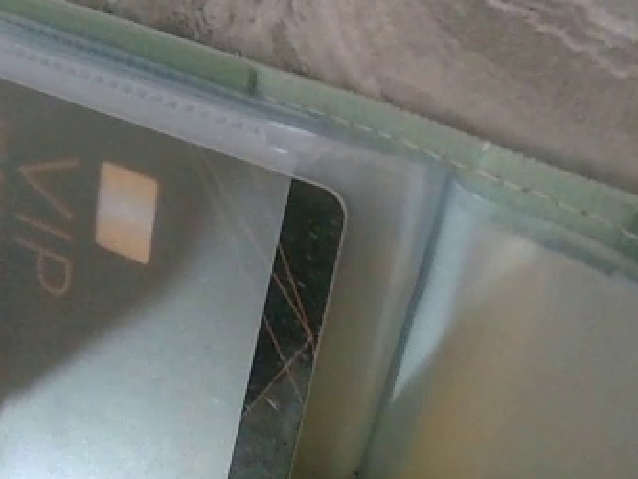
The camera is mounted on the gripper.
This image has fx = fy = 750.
[request] Tell me how far into the scene the point at <591, 292> sits, measured from the camera.
[reply] The depth is 75 mm.
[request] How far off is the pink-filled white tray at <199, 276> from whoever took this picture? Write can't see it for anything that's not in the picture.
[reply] can't see it
[request] Point to the black VIP credit card. Write can't see it for anything that's not in the picture.
[reply] <73, 282>
